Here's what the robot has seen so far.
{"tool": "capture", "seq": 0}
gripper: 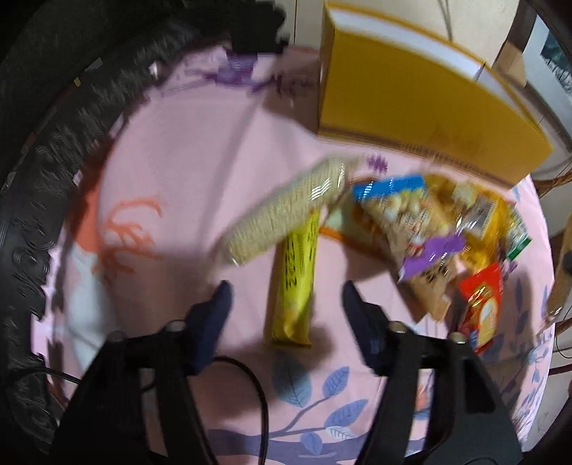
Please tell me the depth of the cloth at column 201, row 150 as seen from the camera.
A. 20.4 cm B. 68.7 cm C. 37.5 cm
A. 20.4 cm
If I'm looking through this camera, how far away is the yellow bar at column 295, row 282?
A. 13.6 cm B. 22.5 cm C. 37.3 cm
A. 13.6 cm
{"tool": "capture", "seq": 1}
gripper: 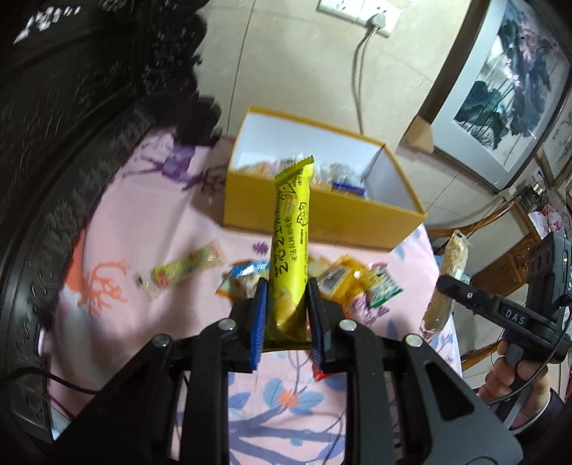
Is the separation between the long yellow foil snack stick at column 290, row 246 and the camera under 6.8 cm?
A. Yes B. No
B. No
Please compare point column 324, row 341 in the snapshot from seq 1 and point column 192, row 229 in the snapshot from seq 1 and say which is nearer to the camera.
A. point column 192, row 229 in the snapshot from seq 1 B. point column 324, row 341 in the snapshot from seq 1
B. point column 324, row 341 in the snapshot from seq 1
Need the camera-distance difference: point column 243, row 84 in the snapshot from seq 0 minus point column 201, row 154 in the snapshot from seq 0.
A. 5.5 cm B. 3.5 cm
A. 5.5 cm
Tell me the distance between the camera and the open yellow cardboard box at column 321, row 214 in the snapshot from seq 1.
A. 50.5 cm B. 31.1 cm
B. 31.1 cm
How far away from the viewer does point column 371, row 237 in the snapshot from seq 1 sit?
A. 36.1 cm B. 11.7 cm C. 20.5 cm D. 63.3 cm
A. 36.1 cm
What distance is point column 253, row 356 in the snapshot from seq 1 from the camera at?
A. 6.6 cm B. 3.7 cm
A. 6.6 cm
